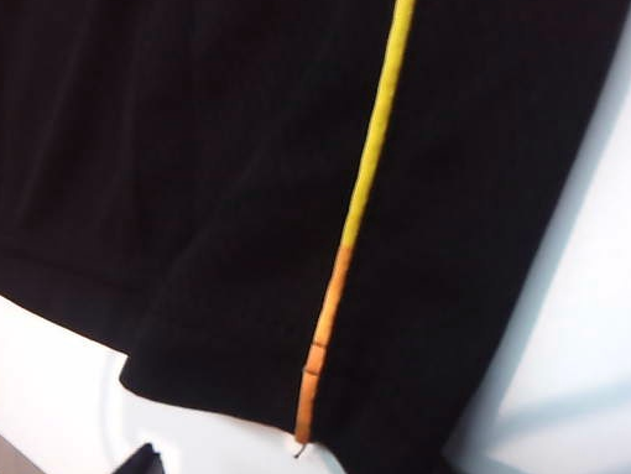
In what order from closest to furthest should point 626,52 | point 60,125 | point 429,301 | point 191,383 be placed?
1. point 626,52
2. point 429,301
3. point 191,383
4. point 60,125

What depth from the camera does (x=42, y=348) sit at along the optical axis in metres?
0.19

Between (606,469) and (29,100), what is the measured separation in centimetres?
18.0

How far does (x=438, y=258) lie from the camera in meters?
0.10

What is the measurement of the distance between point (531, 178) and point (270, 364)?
0.07m

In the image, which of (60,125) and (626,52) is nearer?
(626,52)

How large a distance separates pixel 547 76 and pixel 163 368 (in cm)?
10.3

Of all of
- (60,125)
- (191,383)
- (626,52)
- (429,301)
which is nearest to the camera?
(626,52)

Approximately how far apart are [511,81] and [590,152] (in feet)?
0.06

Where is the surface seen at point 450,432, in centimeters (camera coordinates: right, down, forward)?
(2.5, 3.6, 10.2)

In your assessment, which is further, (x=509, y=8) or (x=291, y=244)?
(x=291, y=244)

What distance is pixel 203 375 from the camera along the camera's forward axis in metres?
0.13

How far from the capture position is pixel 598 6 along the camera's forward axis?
8.1cm

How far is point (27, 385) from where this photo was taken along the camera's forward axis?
19.9cm

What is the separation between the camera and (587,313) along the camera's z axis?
8.7cm

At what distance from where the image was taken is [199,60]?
0.427 feet

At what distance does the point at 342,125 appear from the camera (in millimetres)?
109

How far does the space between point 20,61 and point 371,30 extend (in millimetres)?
129

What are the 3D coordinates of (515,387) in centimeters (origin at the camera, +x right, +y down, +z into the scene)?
(3.4, 2.6, 9.5)

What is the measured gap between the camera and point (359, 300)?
0.11 m

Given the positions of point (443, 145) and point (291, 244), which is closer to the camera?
point (443, 145)

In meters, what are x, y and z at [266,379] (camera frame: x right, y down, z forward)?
(-0.011, 0.031, 0.122)

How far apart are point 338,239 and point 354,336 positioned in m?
0.02
